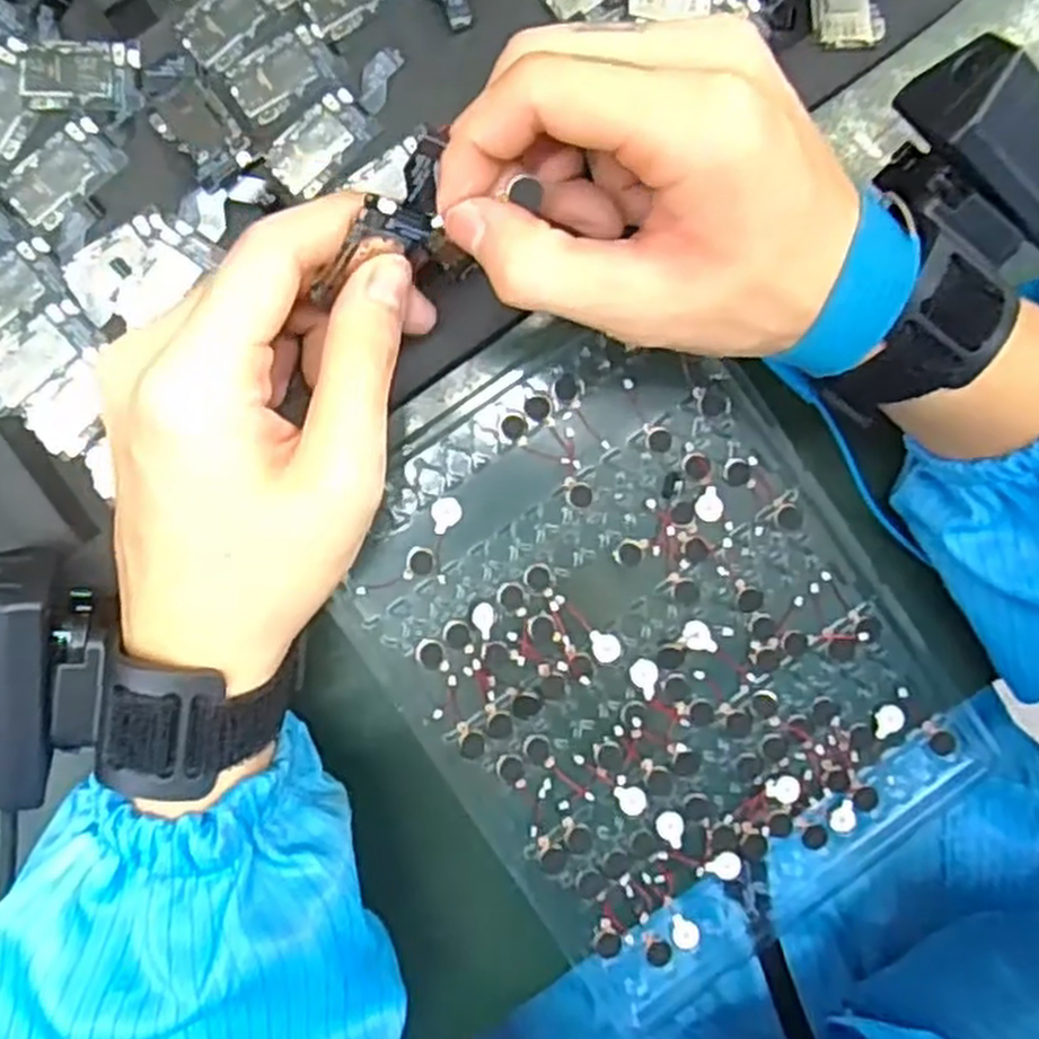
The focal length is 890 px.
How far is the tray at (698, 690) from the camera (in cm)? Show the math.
Edge pixels: (483, 353), (847, 839)
Real size ≈ 22.0 cm
Apparent size = √((847 - 483)² + (839 - 353)²) = 607 px
Depth = focal length · real size / apparent size = 890 · 22.0 / 607 = 32.3 cm
